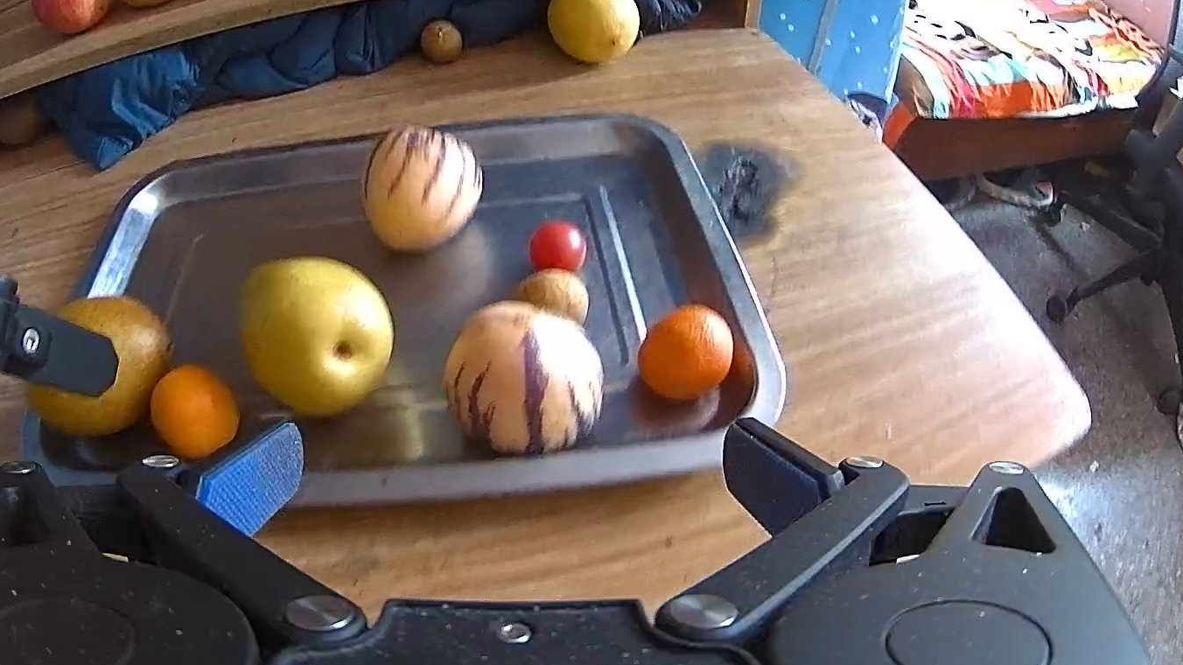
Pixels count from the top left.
How broad is the striped fruit @ (521, 372) in inches? Answer in JSON.
Answer:
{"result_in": 2}
Which is closest to the camera between the yellow lemon @ (594, 20) and the small red fruit @ (556, 245)? Answer in JSON.
Answer:
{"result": "small red fruit"}
Need the closer of the metal tray and the striped fruit @ (521, 372) to the camera. Answer in JSON.
Answer:
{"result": "striped fruit"}
